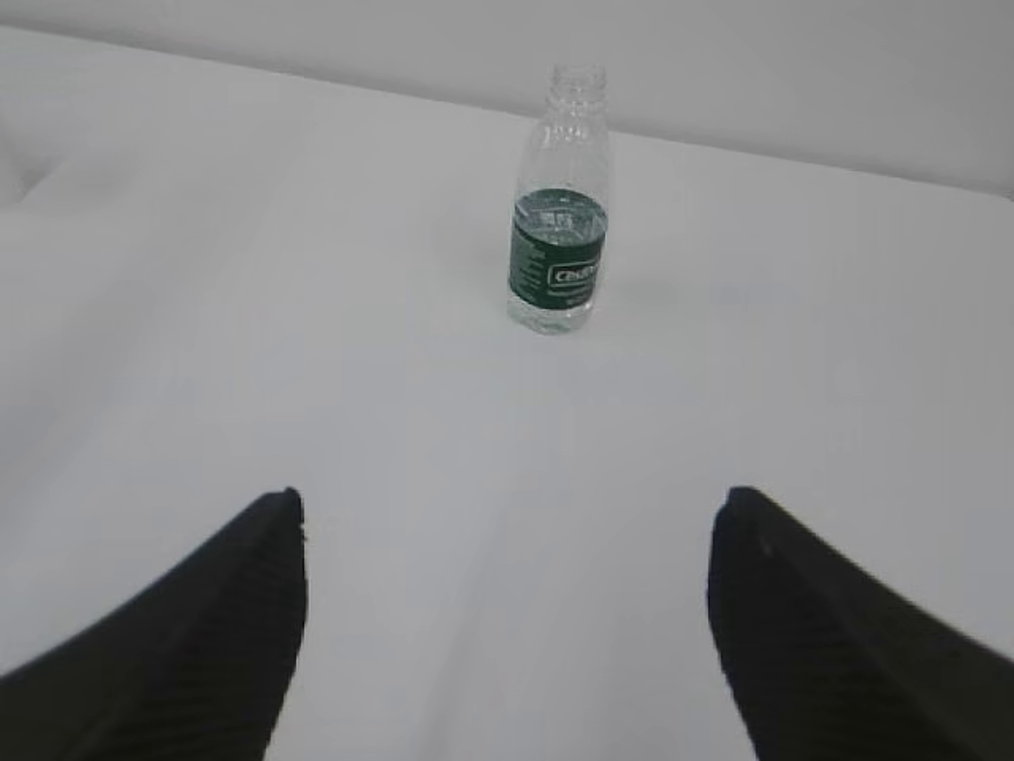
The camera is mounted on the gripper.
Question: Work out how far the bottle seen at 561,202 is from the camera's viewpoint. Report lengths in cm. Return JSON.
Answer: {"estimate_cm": 45.4}

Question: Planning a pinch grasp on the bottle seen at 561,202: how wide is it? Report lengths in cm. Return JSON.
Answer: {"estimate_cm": 5.4}

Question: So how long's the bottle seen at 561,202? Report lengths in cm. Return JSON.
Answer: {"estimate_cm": 17.0}

